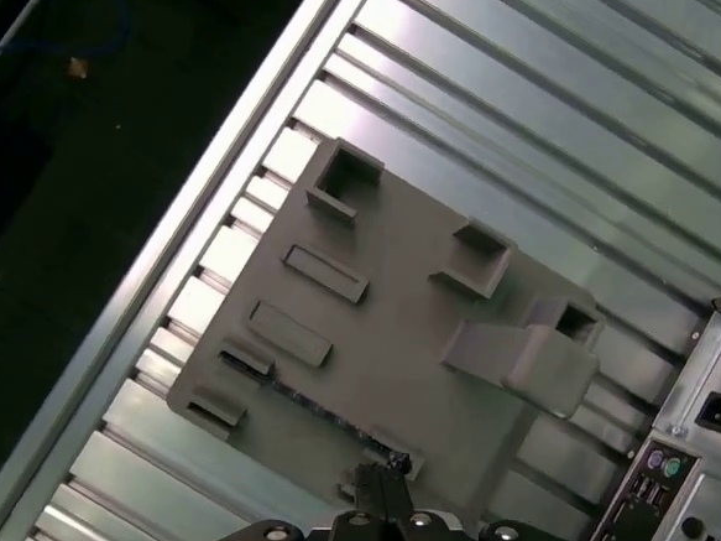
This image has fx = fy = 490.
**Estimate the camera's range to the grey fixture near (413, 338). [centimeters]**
roughly 32 cm

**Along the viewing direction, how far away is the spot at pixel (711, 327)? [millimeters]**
roughly 335 mm

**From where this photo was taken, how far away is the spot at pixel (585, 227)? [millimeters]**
roughly 343 mm

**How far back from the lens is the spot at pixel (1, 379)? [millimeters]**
roughly 1066 mm

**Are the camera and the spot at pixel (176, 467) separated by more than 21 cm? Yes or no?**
yes

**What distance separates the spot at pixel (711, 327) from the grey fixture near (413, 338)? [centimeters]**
roughly 20 cm

